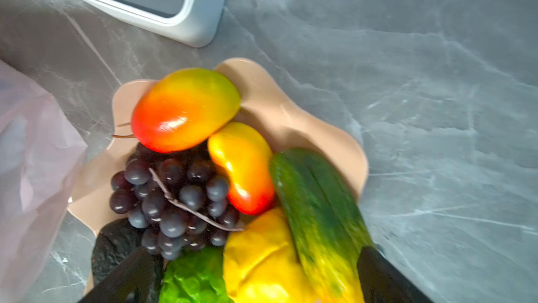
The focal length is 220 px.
Gripper needs to go left or right to reach the plastic bag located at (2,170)?

left

In 3D, how far are the fingertips from the scalloped plate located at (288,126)?

104 millimeters

How far would the fingers have to move in a straight line to touch the yellow fruit located at (268,287)?

70 millimeters

